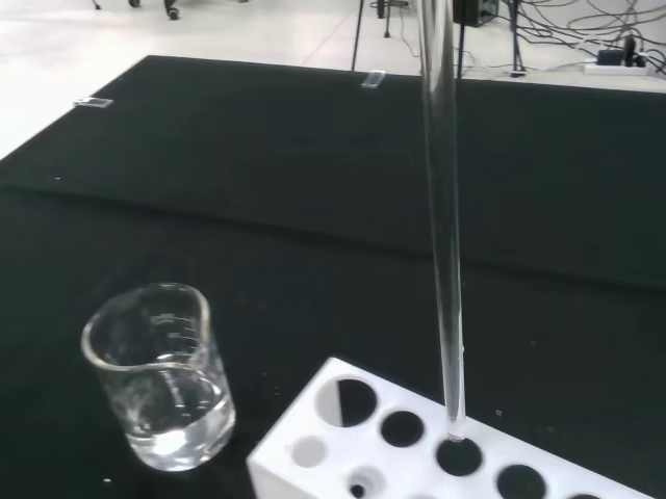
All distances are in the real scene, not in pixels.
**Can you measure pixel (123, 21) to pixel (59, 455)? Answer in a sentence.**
The distance separating pixel (123, 21) and pixel (59, 455) is roughly 3.265 m.

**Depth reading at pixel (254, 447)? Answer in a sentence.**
Along the camera's viewing axis, pixel (254, 447) is 0.403 m out.

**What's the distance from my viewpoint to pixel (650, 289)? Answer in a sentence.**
Pixel (650, 289) has a depth from the camera of 0.486 m.

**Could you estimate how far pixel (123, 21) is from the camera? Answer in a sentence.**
Pixel (123, 21) sits 3.263 m from the camera.

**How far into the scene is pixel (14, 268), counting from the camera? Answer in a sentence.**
From where the picture was taken, pixel (14, 268) is about 0.562 m away.

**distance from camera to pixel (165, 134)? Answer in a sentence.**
Pixel (165, 134) sits 0.737 m from the camera.

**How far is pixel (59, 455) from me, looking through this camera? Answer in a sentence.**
Pixel (59, 455) appears at a camera distance of 0.409 m.

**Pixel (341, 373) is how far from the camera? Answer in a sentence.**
Seen from the camera, pixel (341, 373) lies at a depth of 0.330 m.

